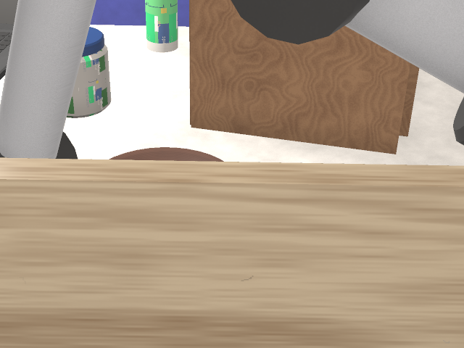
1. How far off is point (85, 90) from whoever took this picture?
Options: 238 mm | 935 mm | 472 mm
935 mm
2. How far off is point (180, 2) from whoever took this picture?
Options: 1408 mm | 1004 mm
1408 mm
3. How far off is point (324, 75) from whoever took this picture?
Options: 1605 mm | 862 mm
862 mm
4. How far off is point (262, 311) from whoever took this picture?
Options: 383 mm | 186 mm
383 mm
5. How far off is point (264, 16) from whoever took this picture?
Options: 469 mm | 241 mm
241 mm
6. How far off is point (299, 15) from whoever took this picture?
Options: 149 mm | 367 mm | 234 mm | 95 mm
234 mm
